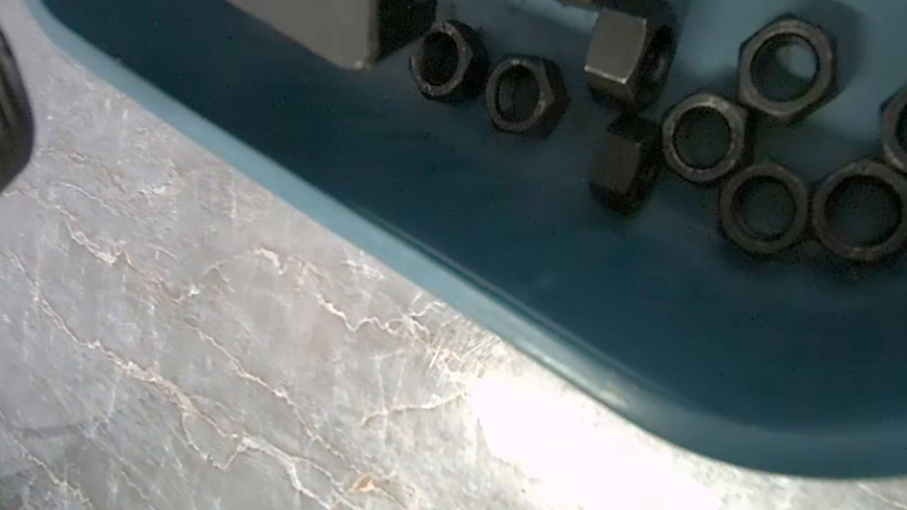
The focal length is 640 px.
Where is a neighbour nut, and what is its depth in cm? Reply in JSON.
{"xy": [633, 32], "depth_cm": 12.9}
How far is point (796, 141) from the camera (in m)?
0.131
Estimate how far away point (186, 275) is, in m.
0.234
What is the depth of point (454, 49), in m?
0.165
